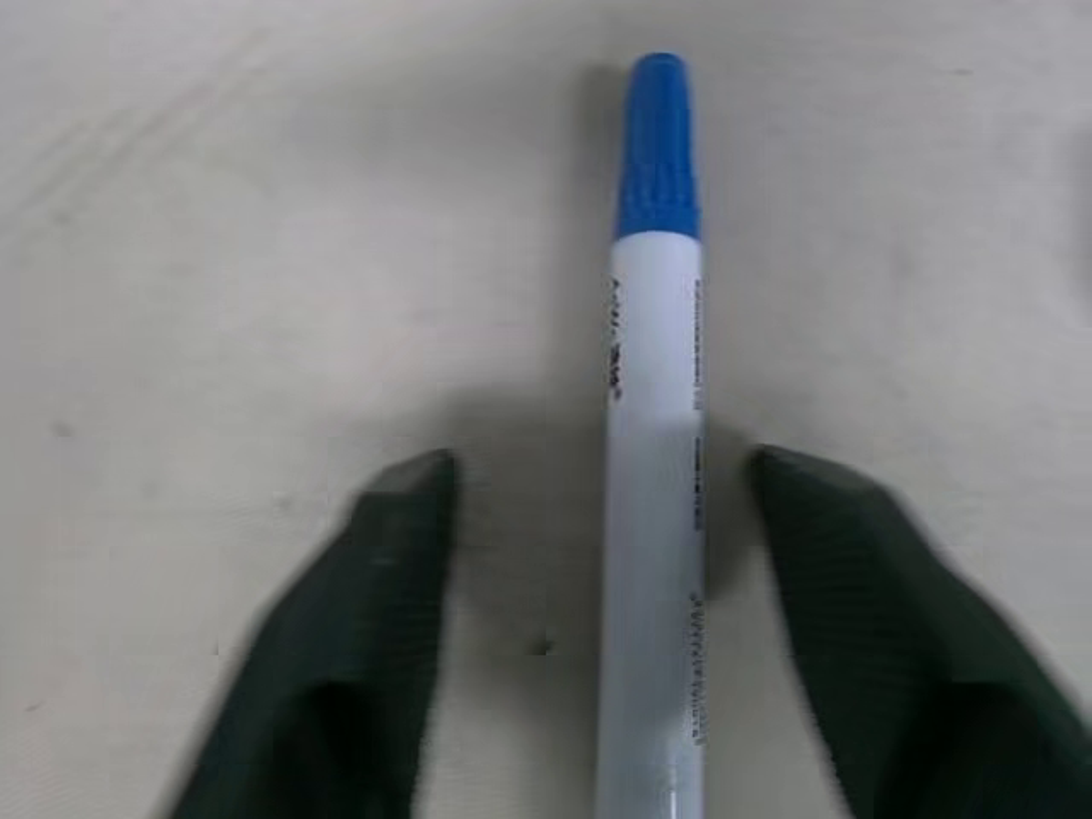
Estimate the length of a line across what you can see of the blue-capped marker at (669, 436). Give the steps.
Physical size ≈ 1.4 cm
Opposite edges: (607, 435), (704, 437)
Size in pixels = √((704 − 607)² + (437 − 435)²) = 97 px
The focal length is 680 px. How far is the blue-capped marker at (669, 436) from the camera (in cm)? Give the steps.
Distance = focal length × physical size / size in pixels = 680 × 1.4 / 97 = 9.8 cm
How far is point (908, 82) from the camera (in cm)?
11.8
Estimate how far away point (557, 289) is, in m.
0.112
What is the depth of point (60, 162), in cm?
12.4
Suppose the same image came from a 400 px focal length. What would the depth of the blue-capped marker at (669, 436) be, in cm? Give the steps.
Distance = focal length × physical size / size in pixels = 400 × 1.4 / 97 = 5.8 cm
